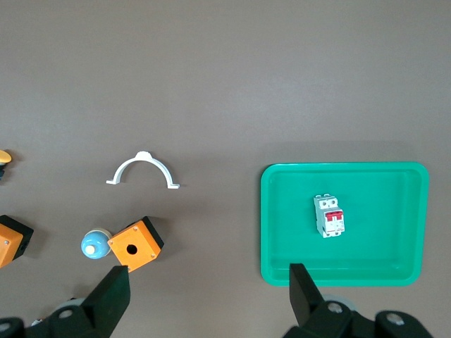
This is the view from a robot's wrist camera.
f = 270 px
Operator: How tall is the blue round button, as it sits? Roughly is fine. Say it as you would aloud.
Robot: four centimetres
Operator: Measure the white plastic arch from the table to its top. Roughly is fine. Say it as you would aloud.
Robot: two centimetres
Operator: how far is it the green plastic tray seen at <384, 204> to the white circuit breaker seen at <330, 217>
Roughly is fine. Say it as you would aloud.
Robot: fifteen centimetres
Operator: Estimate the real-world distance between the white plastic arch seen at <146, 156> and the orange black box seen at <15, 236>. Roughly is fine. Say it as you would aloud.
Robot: thirty-two centimetres
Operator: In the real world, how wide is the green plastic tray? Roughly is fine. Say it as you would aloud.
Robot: thirty-three centimetres
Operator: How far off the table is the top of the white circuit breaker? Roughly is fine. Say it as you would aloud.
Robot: seven centimetres
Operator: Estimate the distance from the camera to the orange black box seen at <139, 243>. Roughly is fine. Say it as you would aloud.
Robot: fifty-four centimetres
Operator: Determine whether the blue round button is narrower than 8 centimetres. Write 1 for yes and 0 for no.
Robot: 1
